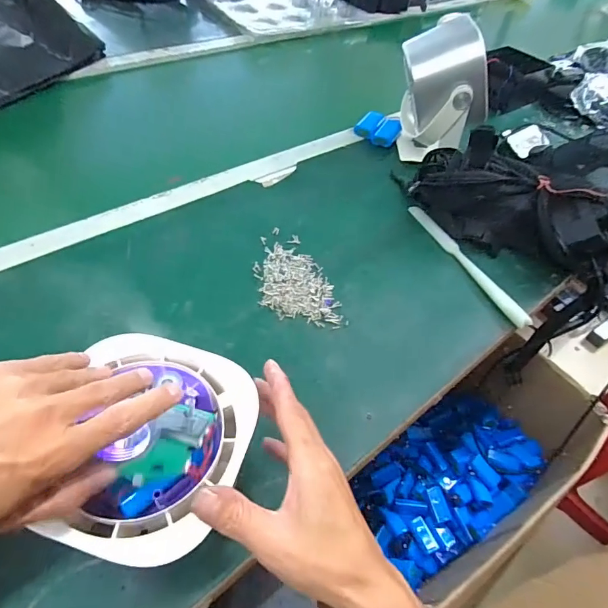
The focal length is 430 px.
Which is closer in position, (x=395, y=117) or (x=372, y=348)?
(x=372, y=348)

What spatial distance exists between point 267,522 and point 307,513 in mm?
23

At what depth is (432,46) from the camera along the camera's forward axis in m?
0.615

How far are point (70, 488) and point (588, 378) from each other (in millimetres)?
1600

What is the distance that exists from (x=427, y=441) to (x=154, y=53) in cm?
101.4

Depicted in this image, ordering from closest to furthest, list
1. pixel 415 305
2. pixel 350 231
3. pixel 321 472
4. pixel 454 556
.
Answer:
pixel 321 472
pixel 415 305
pixel 350 231
pixel 454 556

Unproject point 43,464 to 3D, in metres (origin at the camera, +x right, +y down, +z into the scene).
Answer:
(-0.124, 0.076, 0.204)

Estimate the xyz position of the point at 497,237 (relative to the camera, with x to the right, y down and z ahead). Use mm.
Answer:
(255, -88, 569)

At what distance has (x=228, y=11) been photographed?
1.054 m

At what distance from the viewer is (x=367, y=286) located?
20.38 inches

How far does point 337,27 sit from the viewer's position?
3.479 feet

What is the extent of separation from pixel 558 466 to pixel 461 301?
61.3cm

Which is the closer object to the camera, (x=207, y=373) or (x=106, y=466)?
(x=106, y=466)

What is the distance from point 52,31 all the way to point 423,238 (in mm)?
771

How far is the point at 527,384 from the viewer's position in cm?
96.8

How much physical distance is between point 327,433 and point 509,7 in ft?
5.605

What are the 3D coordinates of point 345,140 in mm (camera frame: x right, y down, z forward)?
(71, -280, 732)

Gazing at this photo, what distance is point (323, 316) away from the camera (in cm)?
48.4

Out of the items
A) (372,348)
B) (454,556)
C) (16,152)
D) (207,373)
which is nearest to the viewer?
(207,373)

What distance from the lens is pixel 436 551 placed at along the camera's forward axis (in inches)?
33.86

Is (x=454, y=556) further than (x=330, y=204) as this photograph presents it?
Yes

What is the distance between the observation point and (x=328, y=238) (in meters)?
0.569

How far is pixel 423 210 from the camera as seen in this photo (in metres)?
0.622
